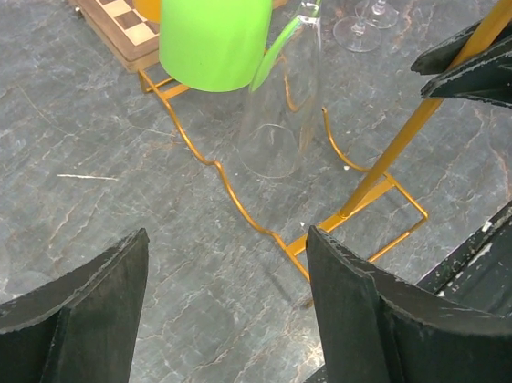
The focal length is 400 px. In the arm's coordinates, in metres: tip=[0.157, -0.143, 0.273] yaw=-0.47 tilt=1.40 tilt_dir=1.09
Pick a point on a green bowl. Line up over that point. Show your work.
Green bowl: pixel (217, 1)
Going straight down, the gripper lands at: (214, 346)
Offset right in the picture ≈ -0.006 m
Offset up in the picture ≈ 0.165 m
Picture right, in the arm's axes = (cos(yaw), sin(yaw)) = (cos(-0.47), sin(-0.47)) = (0.892, -0.453)
Picture up, in the arm's axes = (-sin(yaw), cos(yaw)) = (0.453, 0.892)
Move = offset right · picture right + offset up · picture up = -0.006 · (0.892, -0.453) + 0.165 · (0.453, 0.892) = (0.069, 0.150) m
New position = tip + move = (0.157, -0.143) + (0.069, 0.150) = (0.226, 0.007) m
Length of the move = √(0.069² + 0.150²) = 0.165 m
Lined up before the move (within 0.02 m)? 0.165 ≥ 0.02, so no
